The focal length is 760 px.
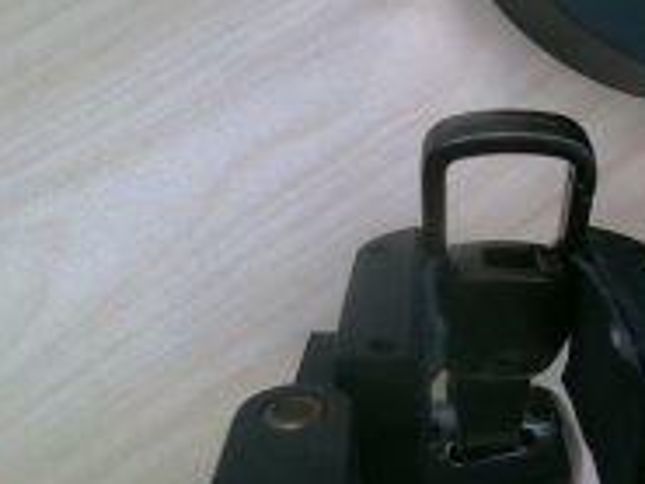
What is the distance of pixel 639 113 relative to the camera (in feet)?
0.64

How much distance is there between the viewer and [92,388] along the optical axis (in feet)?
0.66

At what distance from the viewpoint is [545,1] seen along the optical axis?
6.76 inches

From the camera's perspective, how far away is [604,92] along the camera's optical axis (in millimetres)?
196

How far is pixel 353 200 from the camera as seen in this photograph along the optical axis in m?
0.20

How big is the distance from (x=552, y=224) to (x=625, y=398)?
125 mm

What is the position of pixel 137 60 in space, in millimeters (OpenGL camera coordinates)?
(-46, 46, -199)

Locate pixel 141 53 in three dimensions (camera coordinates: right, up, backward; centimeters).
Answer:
(-4.5, 4.7, -19.9)

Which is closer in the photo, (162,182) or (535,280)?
(535,280)

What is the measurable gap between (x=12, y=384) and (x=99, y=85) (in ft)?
0.26

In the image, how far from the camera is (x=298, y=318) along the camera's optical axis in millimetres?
199

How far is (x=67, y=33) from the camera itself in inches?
7.85

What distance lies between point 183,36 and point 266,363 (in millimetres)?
86

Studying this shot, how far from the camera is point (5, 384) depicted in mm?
202

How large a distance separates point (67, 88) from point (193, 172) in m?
0.04

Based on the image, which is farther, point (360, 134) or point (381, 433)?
point (360, 134)

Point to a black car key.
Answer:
[493,402]

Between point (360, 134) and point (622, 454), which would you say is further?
point (360, 134)
